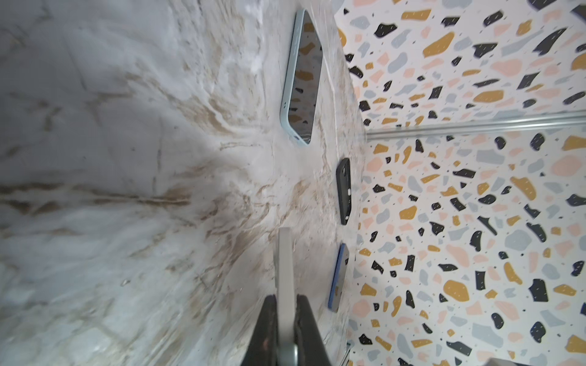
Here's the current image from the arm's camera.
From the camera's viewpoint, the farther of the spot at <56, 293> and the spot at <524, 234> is the spot at <524, 234>.
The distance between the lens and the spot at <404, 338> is 66.0 centimetres.
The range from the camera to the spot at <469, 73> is 50.1 centimetres.
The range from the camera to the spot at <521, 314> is 56.5 centimetres.
